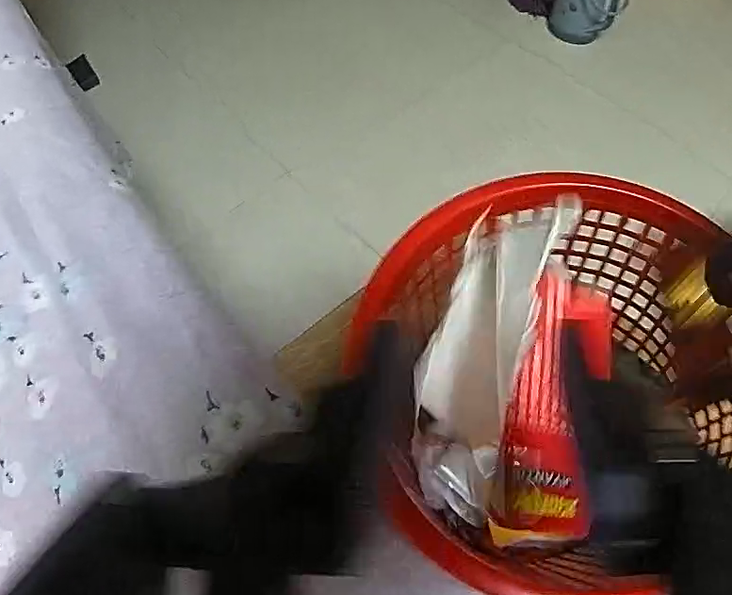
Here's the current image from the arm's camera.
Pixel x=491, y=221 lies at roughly 0.28 m from the camera.
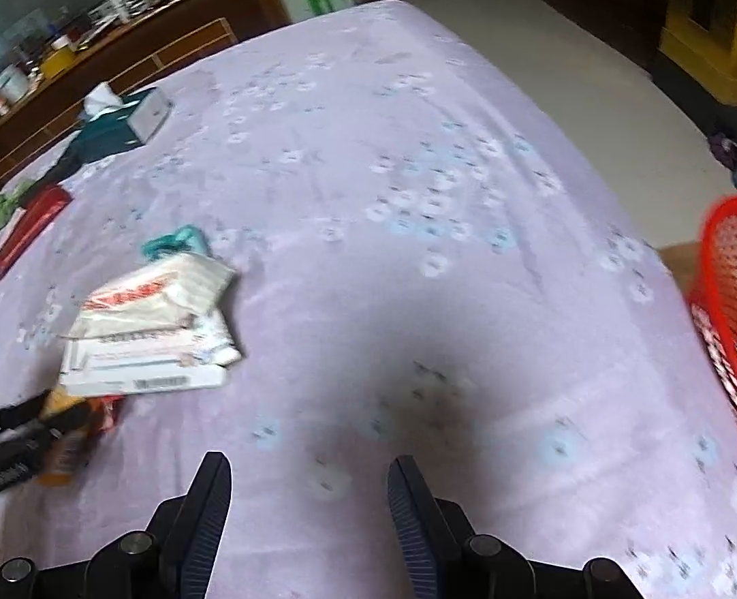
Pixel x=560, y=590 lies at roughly 0.06 m from the camera.
